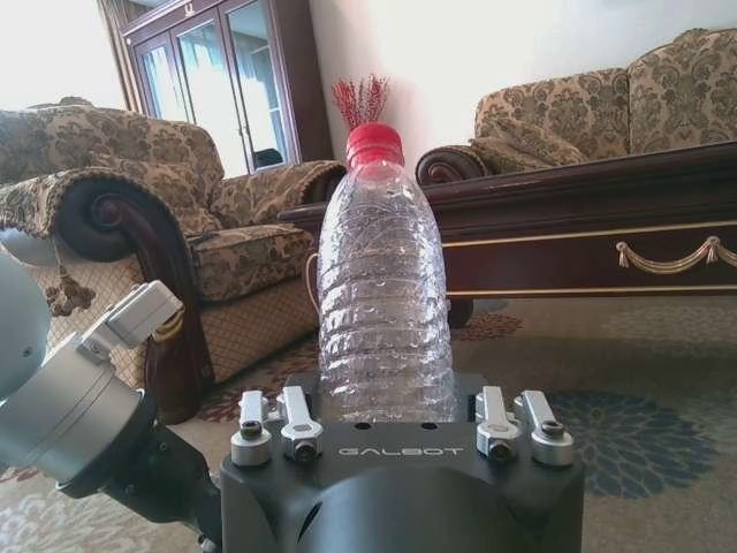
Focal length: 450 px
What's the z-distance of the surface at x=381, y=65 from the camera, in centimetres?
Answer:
298.3
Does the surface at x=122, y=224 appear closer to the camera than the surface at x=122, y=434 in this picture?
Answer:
no
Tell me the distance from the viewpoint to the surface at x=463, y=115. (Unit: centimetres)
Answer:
280.2
